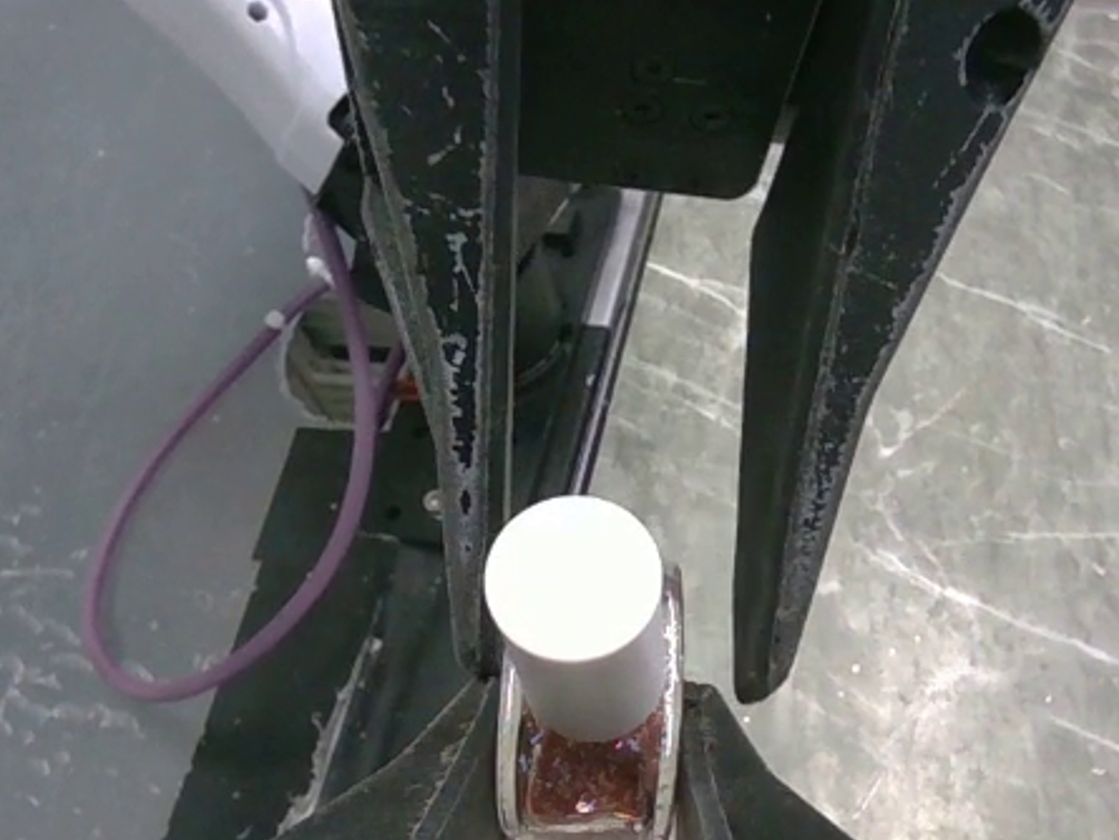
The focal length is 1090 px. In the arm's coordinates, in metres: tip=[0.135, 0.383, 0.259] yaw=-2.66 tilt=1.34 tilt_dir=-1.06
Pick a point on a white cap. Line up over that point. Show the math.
White cap: pixel (577, 559)
Where the gripper would land: (596, 705)
Gap right in the picture ≈ 0.009 m
Gap up in the picture ≈ -0.007 m, ignoring height (the point only appears above the landing spot because of the viewpoint)
Picture right, in the arm's axes = (cos(yaw), sin(yaw)) = (cos(-2.66), sin(-2.66)) = (-0.886, -0.463)
Picture up, in the arm's axes = (-sin(yaw), cos(yaw)) = (0.463, -0.886)
Move = gap right × picture right + gap up × picture up = 0.009 × (-0.886, -0.463) + (-0.007) × (0.463, -0.886) = (-0.011, 0.002) m
New position = tip + move = (0.135, 0.383) + (-0.011, 0.002) = (0.124, 0.385) m
Length of the move = √((-0.011)² + 0.002²) = 0.011 m
Already lined up (within 0.02 m)? 0.011 < 0.02, so yes
